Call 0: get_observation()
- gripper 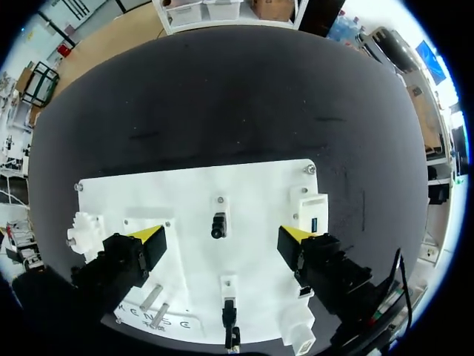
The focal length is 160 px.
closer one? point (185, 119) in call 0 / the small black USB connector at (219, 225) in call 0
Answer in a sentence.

The small black USB connector at (219, 225) in call 0 is nearer.

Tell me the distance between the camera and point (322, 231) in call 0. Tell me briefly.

Roughly 0.112 m from the viewpoint.

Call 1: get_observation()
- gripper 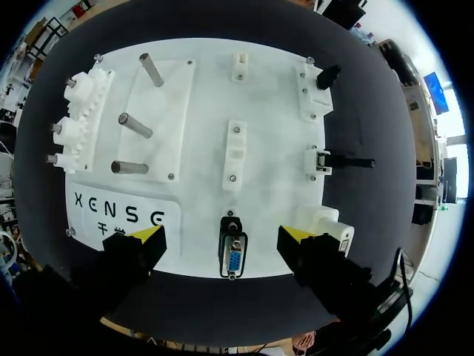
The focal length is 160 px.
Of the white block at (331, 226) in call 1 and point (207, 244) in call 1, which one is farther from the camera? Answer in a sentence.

It's point (207, 244) in call 1.

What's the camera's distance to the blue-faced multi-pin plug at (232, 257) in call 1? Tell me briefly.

Depth: 0.084 m.

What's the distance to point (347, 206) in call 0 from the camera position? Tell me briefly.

About 0.142 m.

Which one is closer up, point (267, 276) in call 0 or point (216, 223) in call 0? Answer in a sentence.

It looks like point (216, 223) in call 0 is nearer.

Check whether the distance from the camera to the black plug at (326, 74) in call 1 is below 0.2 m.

Yes.

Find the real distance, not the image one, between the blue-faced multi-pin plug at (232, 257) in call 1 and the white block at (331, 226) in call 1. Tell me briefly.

Close to 0.075 m.

